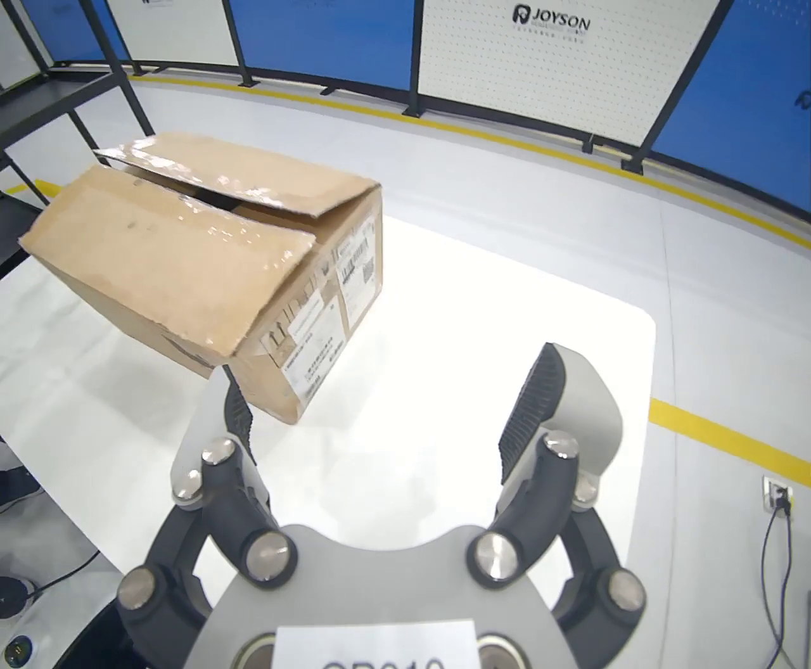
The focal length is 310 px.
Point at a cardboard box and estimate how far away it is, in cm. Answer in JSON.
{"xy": [218, 251], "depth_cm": 25.2}
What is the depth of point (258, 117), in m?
2.02
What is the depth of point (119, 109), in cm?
210.8
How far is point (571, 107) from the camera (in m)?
1.71
